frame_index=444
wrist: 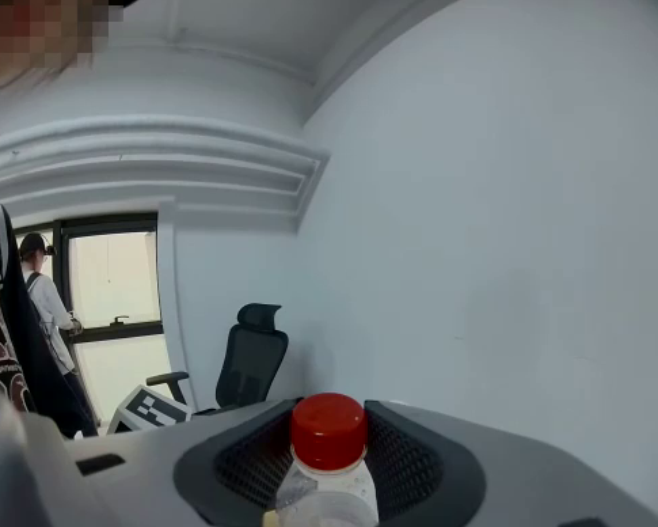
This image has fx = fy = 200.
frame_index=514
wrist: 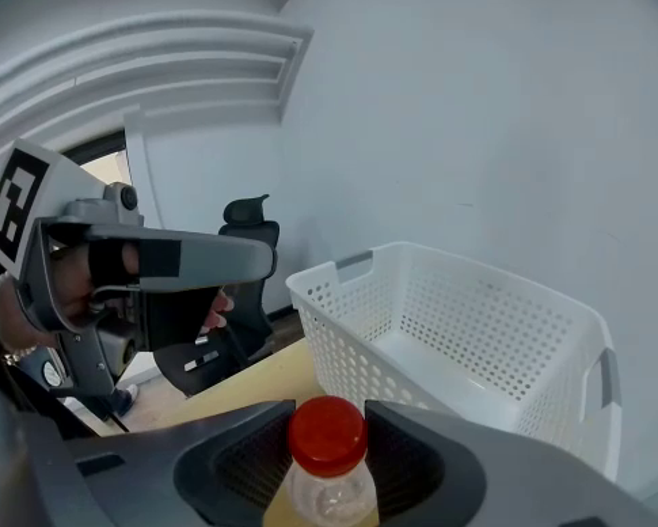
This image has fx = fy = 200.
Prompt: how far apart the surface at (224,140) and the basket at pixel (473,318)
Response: About 156.4 centimeters, straight-line.

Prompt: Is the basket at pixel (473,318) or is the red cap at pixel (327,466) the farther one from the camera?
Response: The basket is farther.

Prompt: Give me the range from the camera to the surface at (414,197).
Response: The depth is 72.6 centimeters.

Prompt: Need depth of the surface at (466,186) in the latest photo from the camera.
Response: The surface at (466,186) in the latest photo sits about 56.3 centimeters away.

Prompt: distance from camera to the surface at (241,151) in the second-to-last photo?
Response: Roughly 112.2 centimeters.

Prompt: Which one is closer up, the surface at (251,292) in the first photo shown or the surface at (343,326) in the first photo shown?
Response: Pretty sure it's the surface at (343,326) in the first photo shown.

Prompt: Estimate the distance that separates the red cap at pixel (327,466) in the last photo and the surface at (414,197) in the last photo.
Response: They're about 80.8 centimeters apart.

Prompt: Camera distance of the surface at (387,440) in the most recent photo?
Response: I'd estimate 6.3 centimeters.

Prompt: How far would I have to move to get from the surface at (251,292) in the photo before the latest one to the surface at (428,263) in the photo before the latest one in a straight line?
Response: Estimated: 121.4 centimeters.

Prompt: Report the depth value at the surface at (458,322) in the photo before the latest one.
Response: Its depth is about 61.0 centimeters.

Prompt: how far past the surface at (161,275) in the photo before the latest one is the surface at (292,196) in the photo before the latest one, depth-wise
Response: The surface at (292,196) in the photo before the latest one is farther by 53.9 centimeters.

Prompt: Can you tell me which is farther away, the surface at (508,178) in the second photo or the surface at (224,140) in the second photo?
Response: Farther: the surface at (224,140) in the second photo

